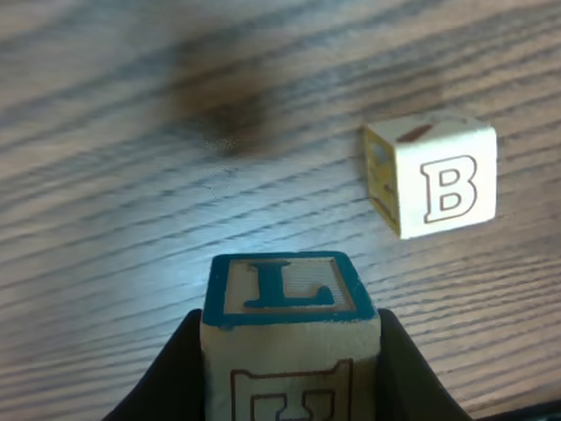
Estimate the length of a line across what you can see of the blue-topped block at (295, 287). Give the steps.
True size ~ 3.1 cm
Opposite edges: (208, 291), (361, 284)
Size in pixels = sqrt((361 - 208)**2 + (291 - 284)**2) = 153 px
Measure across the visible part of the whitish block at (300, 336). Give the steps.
True size ~ 3.0 cm
Opposite edges: (201, 336), (379, 336)
Size in pixels = 379 - 201 = 178 px
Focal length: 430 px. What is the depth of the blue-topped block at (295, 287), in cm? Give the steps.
Distance from the camera = focal length * true size / size in pixels = 430 * 3.1 / 153 = 8.7 cm
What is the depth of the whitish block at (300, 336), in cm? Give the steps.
Distance from the camera = focal length * true size / size in pixels = 430 * 3.0 / 178 = 7.2 cm
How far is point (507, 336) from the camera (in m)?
0.19
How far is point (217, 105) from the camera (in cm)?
13.6
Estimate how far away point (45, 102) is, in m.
0.13
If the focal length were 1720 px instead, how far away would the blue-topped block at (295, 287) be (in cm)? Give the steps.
Distance from the camera = focal length * true size / size in pixels = 1720 * 3.1 / 153 = 34.8 cm
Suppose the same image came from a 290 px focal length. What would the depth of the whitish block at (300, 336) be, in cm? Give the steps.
Distance from the camera = focal length * true size / size in pixels = 290 * 3.0 / 178 = 4.9 cm
